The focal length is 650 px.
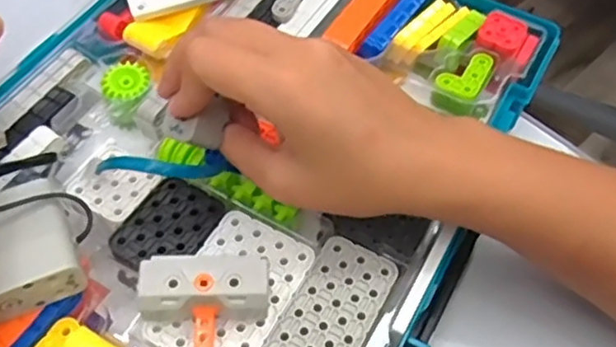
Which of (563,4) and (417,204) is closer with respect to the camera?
(417,204)

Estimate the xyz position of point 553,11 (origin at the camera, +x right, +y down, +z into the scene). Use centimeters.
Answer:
(52.9, -34.8, 140.1)

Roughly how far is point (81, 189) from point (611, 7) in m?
1.31

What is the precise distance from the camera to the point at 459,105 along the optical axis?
37.7 cm

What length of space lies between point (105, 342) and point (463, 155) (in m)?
0.18

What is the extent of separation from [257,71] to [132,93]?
134mm

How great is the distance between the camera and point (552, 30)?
404 millimetres

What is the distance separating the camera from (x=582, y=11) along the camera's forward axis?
137.6 centimetres

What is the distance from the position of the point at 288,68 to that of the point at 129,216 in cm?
11.8

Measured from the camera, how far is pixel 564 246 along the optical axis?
0.29 m

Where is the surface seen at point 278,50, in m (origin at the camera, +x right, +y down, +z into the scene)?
(-0.012, -0.051, 0.268)

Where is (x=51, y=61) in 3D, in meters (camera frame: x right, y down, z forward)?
(-0.147, -0.064, 0.375)

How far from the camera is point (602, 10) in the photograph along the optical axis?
1359mm

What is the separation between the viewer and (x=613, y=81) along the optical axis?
1288 millimetres

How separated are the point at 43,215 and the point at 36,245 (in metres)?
0.01

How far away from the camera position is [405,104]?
294 mm

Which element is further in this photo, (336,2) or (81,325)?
(336,2)

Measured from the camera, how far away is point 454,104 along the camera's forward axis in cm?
37.8

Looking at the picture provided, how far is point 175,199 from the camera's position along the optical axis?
328mm

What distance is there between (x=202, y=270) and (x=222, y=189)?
0.227ft

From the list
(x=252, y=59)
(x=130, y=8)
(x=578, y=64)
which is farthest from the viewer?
(x=578, y=64)

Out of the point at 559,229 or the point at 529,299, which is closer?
the point at 559,229

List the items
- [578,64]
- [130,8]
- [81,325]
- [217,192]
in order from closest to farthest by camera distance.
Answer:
[81,325] < [217,192] < [130,8] < [578,64]
